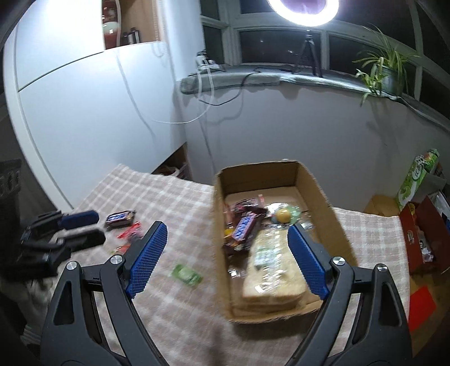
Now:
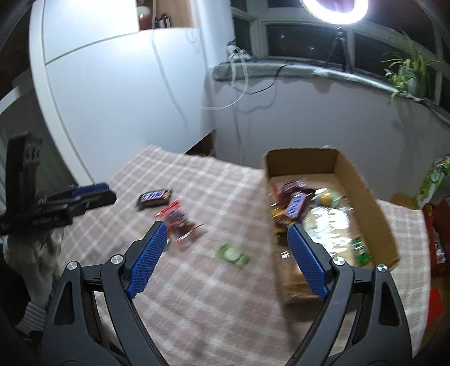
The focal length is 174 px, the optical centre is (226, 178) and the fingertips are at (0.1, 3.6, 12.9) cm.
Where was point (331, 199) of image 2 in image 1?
[289, 215]
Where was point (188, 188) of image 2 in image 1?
[149, 208]
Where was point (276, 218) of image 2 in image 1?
[226, 239]
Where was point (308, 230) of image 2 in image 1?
[257, 252]
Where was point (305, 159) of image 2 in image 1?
[262, 175]
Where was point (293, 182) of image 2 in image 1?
[247, 201]
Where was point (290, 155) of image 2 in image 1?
[246, 171]
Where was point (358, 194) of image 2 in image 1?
[319, 209]
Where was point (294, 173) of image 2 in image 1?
[252, 189]
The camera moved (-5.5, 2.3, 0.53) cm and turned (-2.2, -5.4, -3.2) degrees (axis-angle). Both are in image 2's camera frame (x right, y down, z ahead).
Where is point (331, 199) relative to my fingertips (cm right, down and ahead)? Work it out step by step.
Match in image 1: (289, 215)
Lens distortion: too large to triangulate
Depth by eye ≈ 25.8 cm
Right of the camera ≈ 18.2 cm
Down from the camera ≈ 3.7 cm
Offset = (right, down, depth) - fingertips = (18.2, 3.7, 25.8) - (0.1, 3.6, 12.9) = (18.1, 0.1, 12.9) cm
Between the fingers? no
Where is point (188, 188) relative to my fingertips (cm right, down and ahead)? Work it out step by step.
Match in image 1: (149, 208)
Lens distortion: too large to triangulate
Depth by eye ≈ 35.5 cm
Right of the camera ≈ -7.9 cm
Down from the camera ≈ 2.2 cm
Offset = (right, down, depth) - fingertips = (-7.9, 2.2, 35.5) - (0.1, 3.6, 12.9) = (-8.0, -1.4, 22.6) cm
Between the fingers? no
